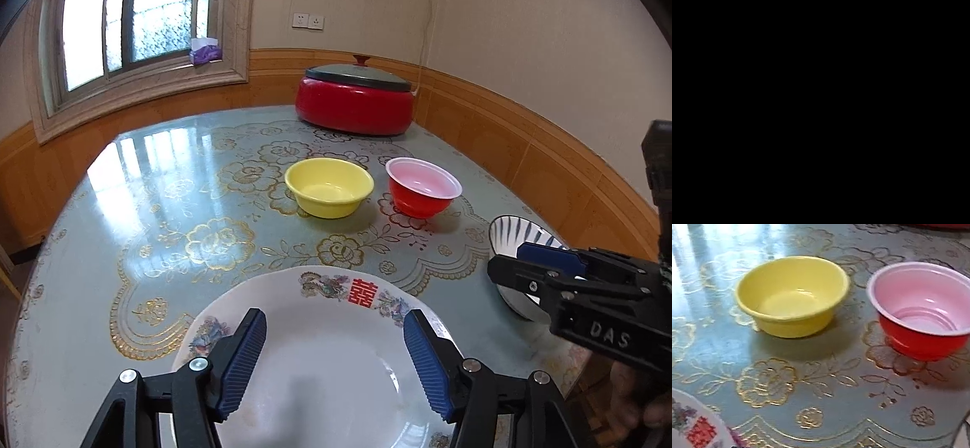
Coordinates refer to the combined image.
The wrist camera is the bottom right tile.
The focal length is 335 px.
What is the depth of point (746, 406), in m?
0.265
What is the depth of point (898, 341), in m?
0.274
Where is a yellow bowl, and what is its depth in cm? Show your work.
Position in the image: (792, 297)
Edges: (735, 297), (846, 297)
Size in the image = 846 − 735 = 111 px
Actual size ≈ 10.6 cm
Distance = focal length × actual size ÷ size in the image = 335 × 10.6 ÷ 111 = 32.0 cm
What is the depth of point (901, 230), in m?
0.481
